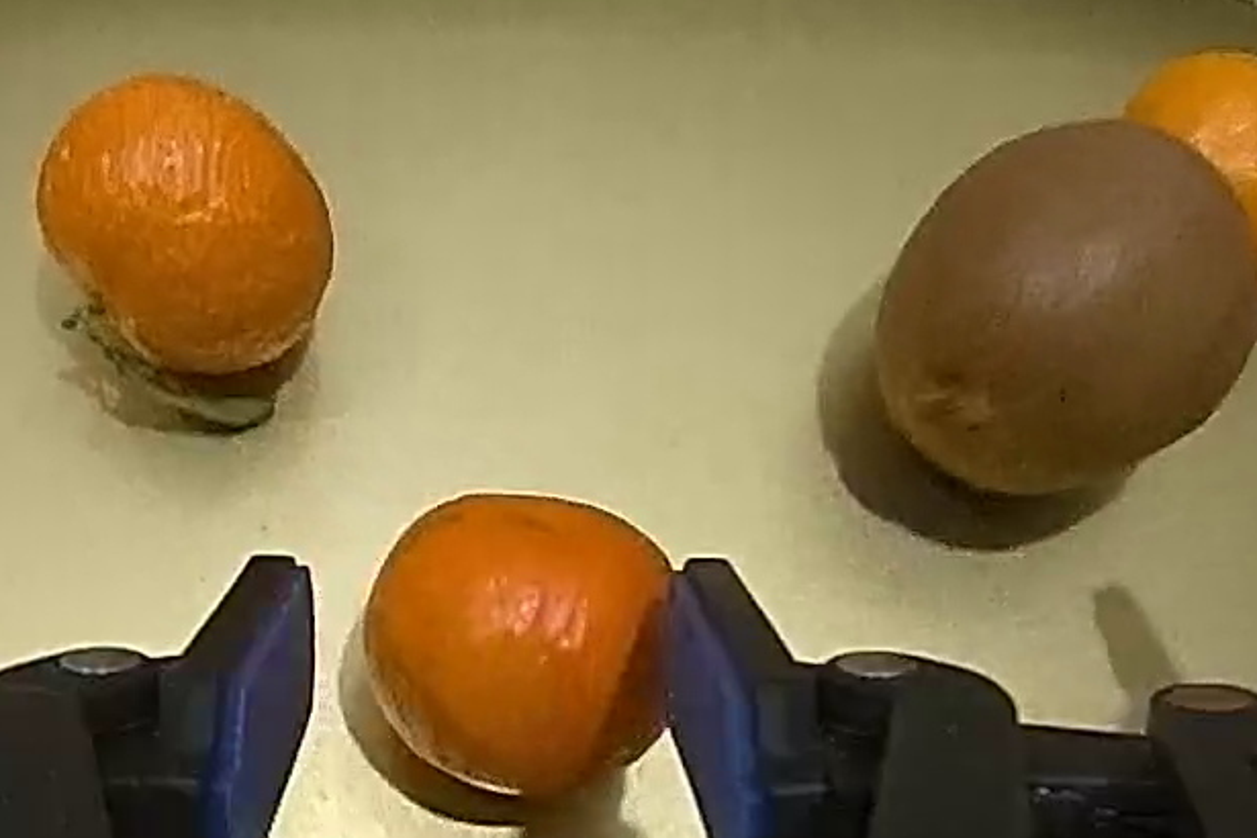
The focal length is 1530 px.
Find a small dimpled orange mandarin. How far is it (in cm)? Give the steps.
Location: (174, 203)
Edges: (90, 98), (292, 351)
Span in pixels = √((292 - 90)² + (351 - 98)²) = 324 px
Actual span ≈ 4.4 cm
Depth = focal length · actual span / span in pixels = 1530 · 4.4 / 324 = 20.8 cm
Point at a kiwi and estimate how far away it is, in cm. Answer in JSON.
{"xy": [1072, 313], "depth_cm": 19.1}
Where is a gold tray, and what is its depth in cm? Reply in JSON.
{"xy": [628, 74], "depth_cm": 26.5}
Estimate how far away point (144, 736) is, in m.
0.105
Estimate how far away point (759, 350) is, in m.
0.240
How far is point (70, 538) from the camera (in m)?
0.210
